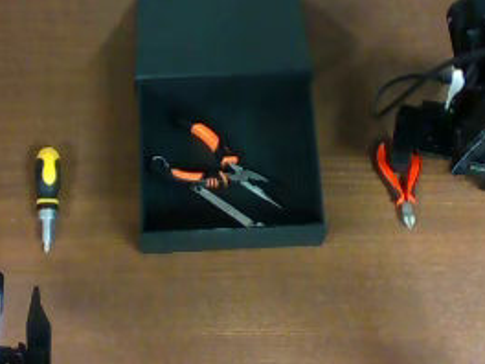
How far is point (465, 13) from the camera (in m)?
0.816
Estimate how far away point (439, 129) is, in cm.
87.1
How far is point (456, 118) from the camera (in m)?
0.825
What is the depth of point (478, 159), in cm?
85.2
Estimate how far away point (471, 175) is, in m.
0.868
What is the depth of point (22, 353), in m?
0.715
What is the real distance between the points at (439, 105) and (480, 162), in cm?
7.5
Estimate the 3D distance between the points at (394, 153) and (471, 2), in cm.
17.5
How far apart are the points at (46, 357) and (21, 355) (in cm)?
3.8
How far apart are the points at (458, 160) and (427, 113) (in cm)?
6.1
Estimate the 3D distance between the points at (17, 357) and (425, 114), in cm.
47.5
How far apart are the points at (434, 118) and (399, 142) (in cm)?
4.4
